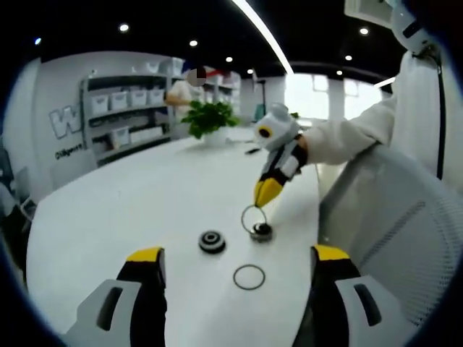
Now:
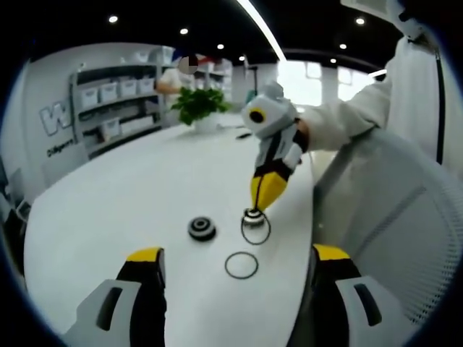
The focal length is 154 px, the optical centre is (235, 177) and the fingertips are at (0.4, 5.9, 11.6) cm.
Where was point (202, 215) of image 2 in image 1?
[213, 230]
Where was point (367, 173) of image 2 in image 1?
[372, 189]
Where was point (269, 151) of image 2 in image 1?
[273, 161]
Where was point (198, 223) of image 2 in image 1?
[209, 237]
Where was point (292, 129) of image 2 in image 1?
[292, 144]
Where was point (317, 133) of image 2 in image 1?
[315, 148]
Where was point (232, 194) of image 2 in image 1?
[241, 209]
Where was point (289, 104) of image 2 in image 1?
[291, 123]
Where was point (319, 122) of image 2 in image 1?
[319, 139]
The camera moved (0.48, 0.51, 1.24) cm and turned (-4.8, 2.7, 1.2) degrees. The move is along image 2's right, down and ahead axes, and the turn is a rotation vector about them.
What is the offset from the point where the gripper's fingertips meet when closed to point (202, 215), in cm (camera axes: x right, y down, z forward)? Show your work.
In image 1: (213, 230)
Lens distortion: small
With the camera's turn undone = (213, 230) rotated by (4.8, -2.7, -1.2) degrees = (207, 217)
Parallax in x = 207 − 202 = 5 px, too small to triangulate
Estimated depth ≈ 24.5 cm
Right of the camera ≈ -5.3 cm
Down from the camera ≈ 6.3 cm
From the fingertips = (right, down, depth) − fingertips = (-5.3, 6.3, 24.5) − (0.4, 5.9, 11.6) = (-5.7, 0.4, 12.9) cm
Between the fingers? no
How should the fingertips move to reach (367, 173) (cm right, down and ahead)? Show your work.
In image 1: (372, 189)
Lens distortion: too large to triangulate
Estimated depth ≈ 18.5 cm
Right of the camera ≈ 22.0 cm
Down from the camera ≈ -0.7 cm
From the fingertips = (right, down, depth) − fingertips = (22.0, -0.7, 18.5) − (0.4, 5.9, 11.6) = (21.6, -6.6, 6.9) cm
Between the fingers? no
